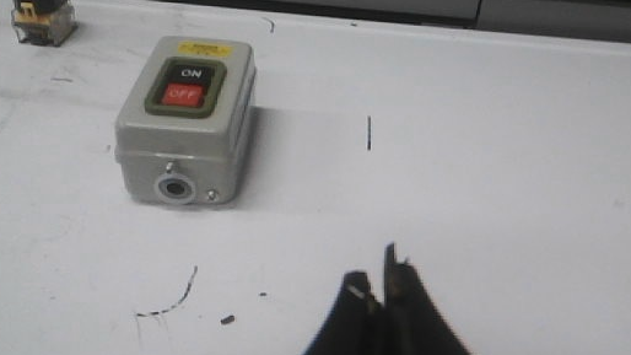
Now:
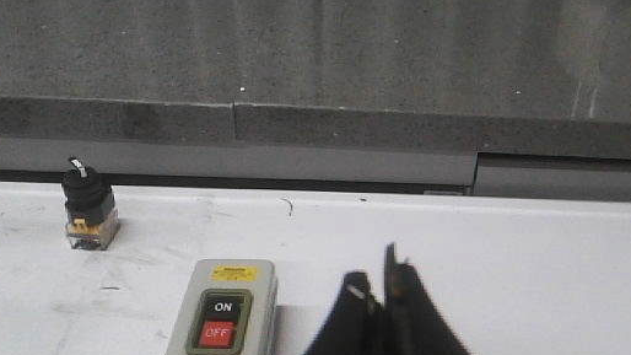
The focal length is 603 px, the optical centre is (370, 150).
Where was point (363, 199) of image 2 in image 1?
[354, 24]
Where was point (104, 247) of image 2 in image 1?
[57, 44]
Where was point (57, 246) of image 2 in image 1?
[2, 40]
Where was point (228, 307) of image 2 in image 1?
[198, 74]
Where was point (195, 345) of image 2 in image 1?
[157, 102]
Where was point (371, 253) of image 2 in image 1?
[362, 70]
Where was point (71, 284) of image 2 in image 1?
[17, 73]
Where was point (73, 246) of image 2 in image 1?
[20, 40]
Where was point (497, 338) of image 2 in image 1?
[501, 148]
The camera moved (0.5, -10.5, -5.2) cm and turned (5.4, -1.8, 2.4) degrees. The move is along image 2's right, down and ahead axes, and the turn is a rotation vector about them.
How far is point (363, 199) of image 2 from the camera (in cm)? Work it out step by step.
Match in image 1: (354, 24)
Lens distortion: small
Corrected for the turn = (354, 24) rotated by (-5.4, 1.8, -2.4) degrees = (369, 83)
Disparity in y = 83 - 199 = -116 px
Pixels from centre = 83 - 150 = -67 px
Depth = (focal length · move down - pixels from centre · move ahead) / disparity = (603 · (-10.5) - (-67) · (-5.2)) / (-116) = (-6331.5 - 348.4) / (-116) = -6679.9 / (-116) = 57.6 cm
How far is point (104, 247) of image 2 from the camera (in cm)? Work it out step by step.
Match in image 1: (57, 44)
Lens distortion: small
Corrected for the turn = (57, 44) rotated by (-5.4, 1.8, -2.4) degrees = (81, 115)
Disparity in y = 115 - 247 = -132 px
Pixels from centre = 115 - 150 = -35 px
Depth = (focal length · move down - pixels from centre · move ahead) / disparity = (603 · (-10.5) - (-35) · (-5.2)) / (-132) = (-6331.5 - 182) / (-132) = -6513.5 / (-132) = 49.3 cm
